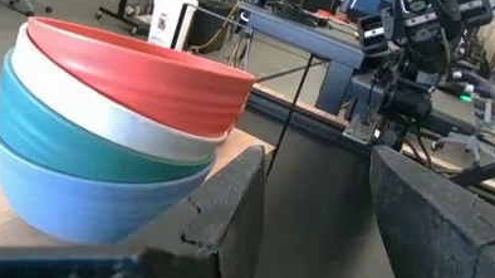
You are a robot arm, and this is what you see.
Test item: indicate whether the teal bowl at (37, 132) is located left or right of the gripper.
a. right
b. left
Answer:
b
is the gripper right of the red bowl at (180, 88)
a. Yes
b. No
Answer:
a
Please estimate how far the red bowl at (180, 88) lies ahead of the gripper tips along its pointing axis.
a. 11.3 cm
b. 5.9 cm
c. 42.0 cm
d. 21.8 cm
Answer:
a
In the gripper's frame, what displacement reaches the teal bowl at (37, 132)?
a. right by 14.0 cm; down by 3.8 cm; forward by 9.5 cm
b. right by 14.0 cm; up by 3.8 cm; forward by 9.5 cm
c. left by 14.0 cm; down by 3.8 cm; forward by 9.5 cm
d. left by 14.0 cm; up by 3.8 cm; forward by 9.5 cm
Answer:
c
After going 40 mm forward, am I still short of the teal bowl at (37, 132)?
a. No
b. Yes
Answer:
b
